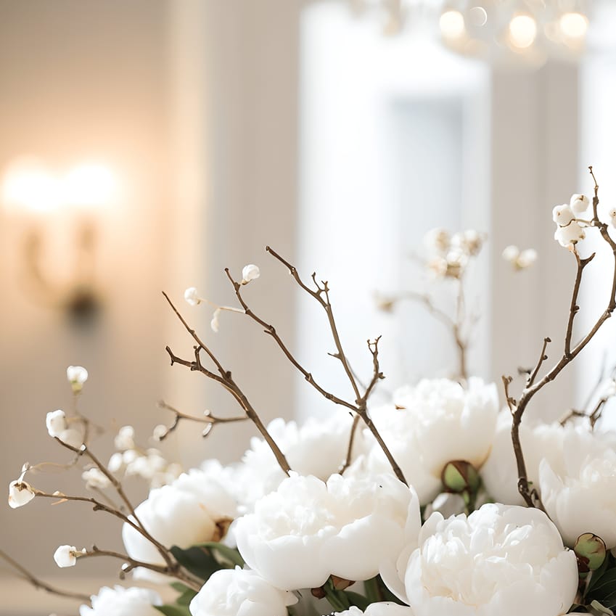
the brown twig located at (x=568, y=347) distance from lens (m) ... 1.4
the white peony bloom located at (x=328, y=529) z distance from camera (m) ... 1.4
